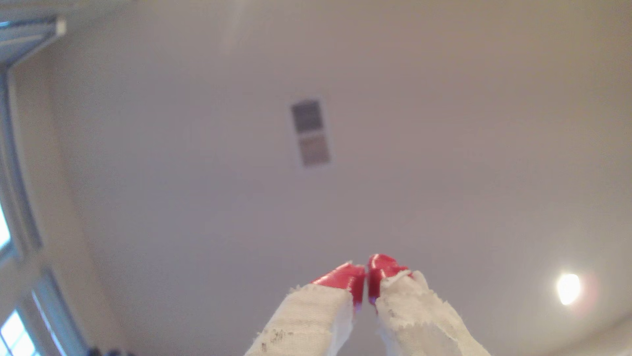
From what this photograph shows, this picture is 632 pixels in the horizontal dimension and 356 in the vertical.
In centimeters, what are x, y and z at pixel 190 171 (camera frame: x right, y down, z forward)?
(-46.3, -5.0, 126.8)

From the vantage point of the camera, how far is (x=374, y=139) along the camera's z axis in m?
1.200

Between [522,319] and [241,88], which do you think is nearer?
[241,88]

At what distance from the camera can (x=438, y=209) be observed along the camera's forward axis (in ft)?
4.096

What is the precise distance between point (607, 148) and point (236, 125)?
1.296 metres

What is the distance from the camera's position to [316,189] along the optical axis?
1257 mm

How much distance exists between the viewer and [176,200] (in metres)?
1.303

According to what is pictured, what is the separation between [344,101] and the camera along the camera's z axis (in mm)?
1174

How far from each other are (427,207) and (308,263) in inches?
16.84

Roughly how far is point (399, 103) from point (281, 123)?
0.353 meters

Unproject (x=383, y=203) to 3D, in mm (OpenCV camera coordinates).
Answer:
(159, 54, 1257)

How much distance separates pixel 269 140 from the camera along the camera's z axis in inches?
48.13

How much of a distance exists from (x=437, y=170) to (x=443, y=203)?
4.34 inches

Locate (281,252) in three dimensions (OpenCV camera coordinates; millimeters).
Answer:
(-166, 221, 1330)

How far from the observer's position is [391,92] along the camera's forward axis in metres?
1.156

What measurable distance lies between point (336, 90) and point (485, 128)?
18.49 inches

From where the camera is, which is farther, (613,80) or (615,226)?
(615,226)

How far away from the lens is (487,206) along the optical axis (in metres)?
1.235

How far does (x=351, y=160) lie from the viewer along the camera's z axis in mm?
1225

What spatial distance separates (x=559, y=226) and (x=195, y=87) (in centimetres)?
132.7
